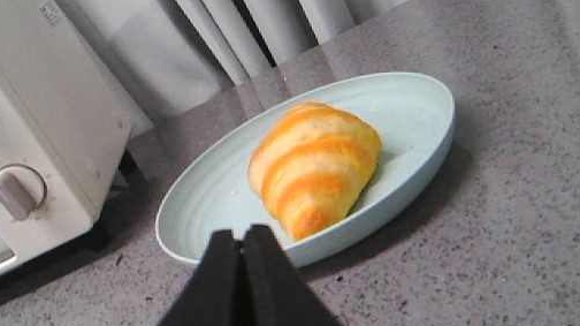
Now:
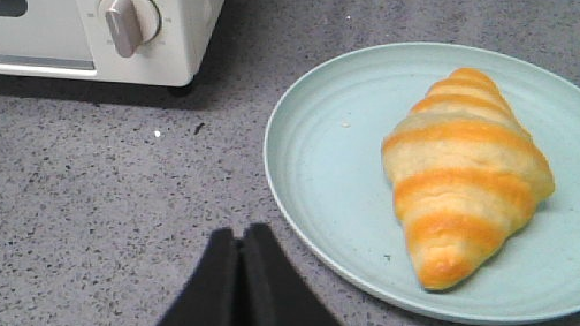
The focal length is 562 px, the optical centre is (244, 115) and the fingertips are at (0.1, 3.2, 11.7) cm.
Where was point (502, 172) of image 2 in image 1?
[321, 135]
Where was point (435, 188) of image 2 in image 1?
[279, 173]
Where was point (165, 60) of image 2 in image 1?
[63, 213]
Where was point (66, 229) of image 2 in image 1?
out of view
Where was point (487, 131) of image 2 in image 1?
[298, 117]
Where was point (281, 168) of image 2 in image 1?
[182, 242]
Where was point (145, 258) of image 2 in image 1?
out of view
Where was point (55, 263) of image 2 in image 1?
out of view
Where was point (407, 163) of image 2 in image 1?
[259, 171]
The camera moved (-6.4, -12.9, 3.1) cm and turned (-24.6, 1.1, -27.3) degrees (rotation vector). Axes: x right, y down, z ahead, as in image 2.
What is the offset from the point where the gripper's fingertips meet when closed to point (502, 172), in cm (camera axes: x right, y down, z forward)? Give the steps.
Match in image 1: (321, 135)
Lens distortion: small
With the camera's turn undone = (321, 135) rotated by (24.6, -1.1, 27.3) degrees = (356, -74)
Shift in y = -74 - 172 = -246 px
Pixels from centre = -74 - 115 = -189 px
Depth = (focal length * move down - pixels from centre * move ahead) / shift = (562 * (-12.9) - (-189) * 3.1) / (-246) = (-7249.8 - (-585.9)) / (-246) = -6663.9 / (-246) = 27.1 cm
Right of the camera = (x - centre x) * depth / focal length = (502 - 244) * 27.1 / 562 = 12.4 cm
Down from the camera = (y - centre y) * depth / focal length = (172 - 115) * 27.1 / 562 = 2.7 cm
From the fingertips = (right, down, depth) - fingertips = (12.4, 2.7, 27.1) - (0.1, 3.2, 11.7) = (12.3, -0.5, 15.4) cm
If I closed now, would that point be between the fingertips? no
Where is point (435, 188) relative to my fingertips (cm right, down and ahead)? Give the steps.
Match in image 1: (279, 173)
Lens distortion: small
With the camera's turn undone = (279, 173) rotated by (24.6, -1.1, 27.3) degrees = (297, -58)
Shift in y = -58 - 188 = -246 px
Pixels from centre = -58 - 115 = -173 px
Depth = (focal length * move down - pixels from centre * move ahead) / shift = (562 * (-12.9) - (-173) * 3.1) / (-246) = (-7249.8 - (-536.3)) / (-246) = -6713.5 / (-246) = 27.3 cm
Right of the camera = (x - centre x) * depth / focal length = (435 - 244) * 27.3 / 562 = 9.3 cm
Down from the camera = (y - centre y) * depth / focal length = (188 - 115) * 27.3 / 562 = 3.5 cm
From the fingertips = (right, down, depth) - fingertips = (9.3, 3.5, 27.3) - (0.1, 3.2, 11.7) = (9.2, 0.3, 15.6) cm
If I closed now, would that point be between the fingertips? no
